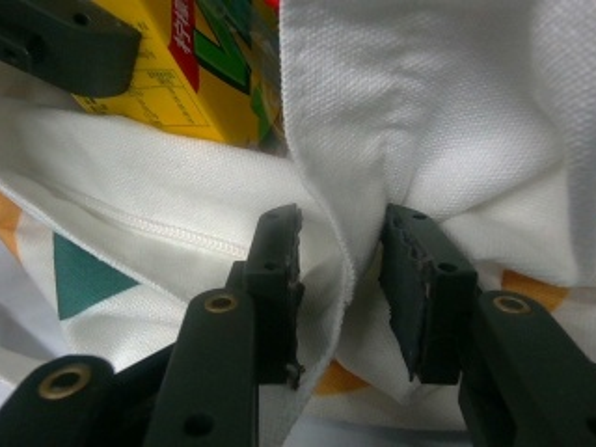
(1) Is the carton near (189, 84) in excess of 0.054 meters from the lens?
A: Yes
B: No
Solution: A
(2) Is the bag near (468, 121) in excess of 0.04 meters from the lens?
A: Yes
B: No
Solution: A
(3) Is pixel (431, 349) in excess of 0.055 meters from the lens?
A: Yes
B: No
Solution: A
(4) Is pixel (356, 267) in excess of 0.04 meters from the lens?
A: No
B: Yes
Solution: B
(5) Is pixel (537, 151) in excess of 0.06 meters from the lens?
A: Yes
B: No
Solution: A
(6) Is pixel (209, 252) in excess of 0.08 meters from the lens?
A: No
B: Yes
Solution: B
(7) What's the distance to pixel (302, 25) from the camera position?
A: 0.019 meters
B: 0.069 meters
C: 0.036 meters
Solution: B
